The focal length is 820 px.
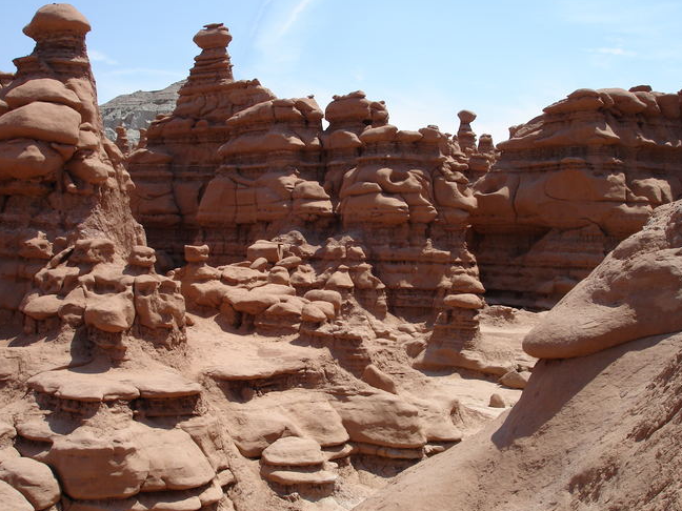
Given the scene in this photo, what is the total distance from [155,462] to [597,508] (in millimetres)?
4922

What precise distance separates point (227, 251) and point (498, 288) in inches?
302

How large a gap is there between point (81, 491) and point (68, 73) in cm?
681

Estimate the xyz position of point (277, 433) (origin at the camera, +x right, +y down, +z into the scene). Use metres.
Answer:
(-0.72, 2.02, 9.22)

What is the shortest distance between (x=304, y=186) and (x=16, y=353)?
33.2 feet

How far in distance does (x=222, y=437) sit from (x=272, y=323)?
3210mm

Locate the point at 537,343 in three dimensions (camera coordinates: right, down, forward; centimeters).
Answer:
(119, 53, 499)

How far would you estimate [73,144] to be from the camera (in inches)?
419

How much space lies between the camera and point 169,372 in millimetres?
8696

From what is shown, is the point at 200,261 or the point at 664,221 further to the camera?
the point at 200,261

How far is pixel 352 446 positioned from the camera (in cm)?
1001

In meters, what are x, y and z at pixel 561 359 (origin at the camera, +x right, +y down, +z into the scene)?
(1.33, 0.62, 4.94)

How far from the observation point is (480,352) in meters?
15.9

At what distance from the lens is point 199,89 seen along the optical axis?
21938 mm

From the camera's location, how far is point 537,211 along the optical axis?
2124cm

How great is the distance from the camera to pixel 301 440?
9147 mm

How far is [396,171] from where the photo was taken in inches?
699

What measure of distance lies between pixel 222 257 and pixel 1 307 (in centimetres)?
952

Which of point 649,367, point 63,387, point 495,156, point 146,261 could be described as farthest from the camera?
point 495,156

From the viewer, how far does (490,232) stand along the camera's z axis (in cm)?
2305

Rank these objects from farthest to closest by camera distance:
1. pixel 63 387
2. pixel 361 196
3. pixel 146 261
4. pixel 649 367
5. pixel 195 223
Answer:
pixel 195 223, pixel 361 196, pixel 146 261, pixel 63 387, pixel 649 367

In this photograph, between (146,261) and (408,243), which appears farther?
(408,243)

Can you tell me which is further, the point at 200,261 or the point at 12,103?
the point at 200,261
